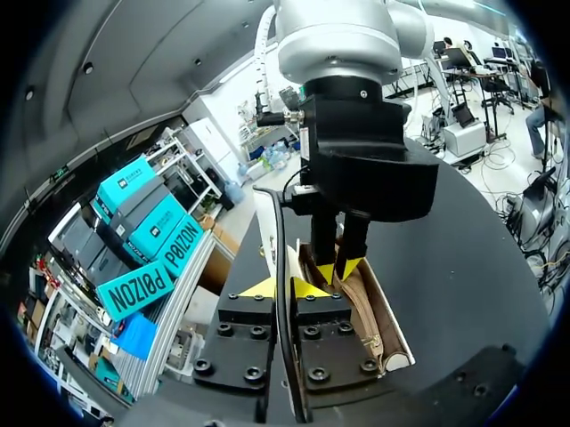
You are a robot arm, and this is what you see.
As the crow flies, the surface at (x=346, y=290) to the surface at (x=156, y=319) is 80.9 cm.
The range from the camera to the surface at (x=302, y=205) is 14.3 cm.
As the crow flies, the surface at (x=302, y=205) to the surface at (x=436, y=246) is 28.3 cm.
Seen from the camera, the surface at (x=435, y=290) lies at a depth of 19.9 cm.
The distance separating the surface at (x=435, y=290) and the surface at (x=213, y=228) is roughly 115.7 cm.
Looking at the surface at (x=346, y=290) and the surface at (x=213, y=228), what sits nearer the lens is the surface at (x=346, y=290).
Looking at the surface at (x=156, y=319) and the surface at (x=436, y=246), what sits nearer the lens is the surface at (x=436, y=246).
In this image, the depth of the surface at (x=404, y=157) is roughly 8.0 cm.
